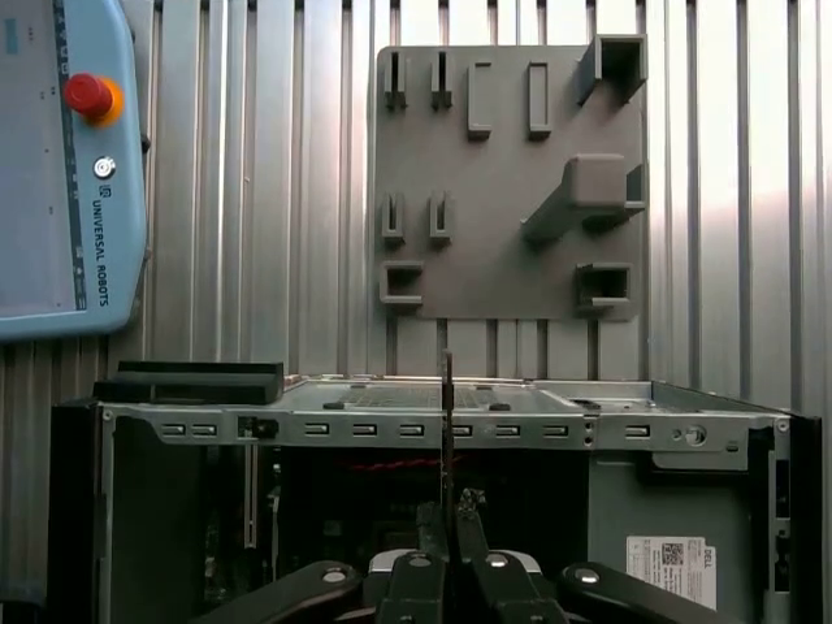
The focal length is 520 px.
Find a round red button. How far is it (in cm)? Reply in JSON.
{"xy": [87, 96], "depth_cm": 36.2}
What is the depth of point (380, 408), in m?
0.253
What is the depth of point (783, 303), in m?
0.399
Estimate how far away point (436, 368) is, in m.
0.408
